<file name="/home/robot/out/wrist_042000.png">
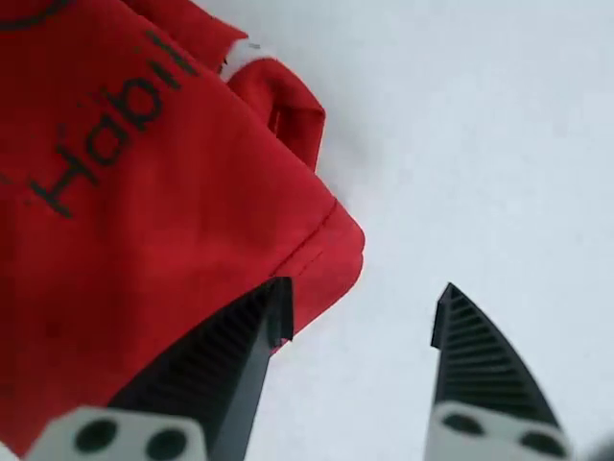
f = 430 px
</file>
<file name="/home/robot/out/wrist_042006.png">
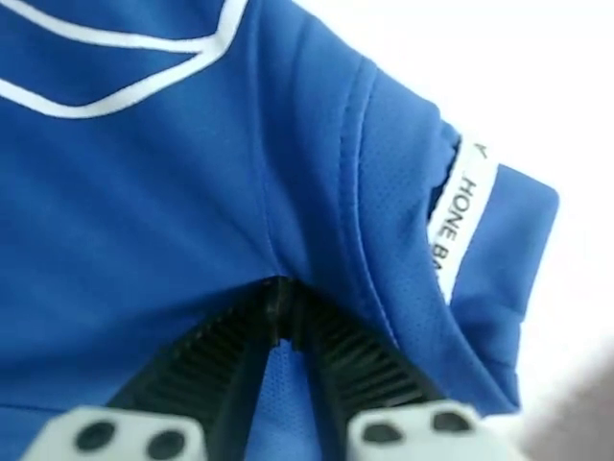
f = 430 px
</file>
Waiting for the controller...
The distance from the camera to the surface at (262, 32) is 4 inches.
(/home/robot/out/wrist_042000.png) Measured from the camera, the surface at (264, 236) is 6 inches away.
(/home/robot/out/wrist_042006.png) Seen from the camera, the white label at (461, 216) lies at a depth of 4 inches.
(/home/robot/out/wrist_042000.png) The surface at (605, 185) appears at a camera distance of 7 inches.
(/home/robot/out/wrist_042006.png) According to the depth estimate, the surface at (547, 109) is 5 inches from the camera.
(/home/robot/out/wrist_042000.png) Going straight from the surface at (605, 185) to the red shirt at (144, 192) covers 7 inches.
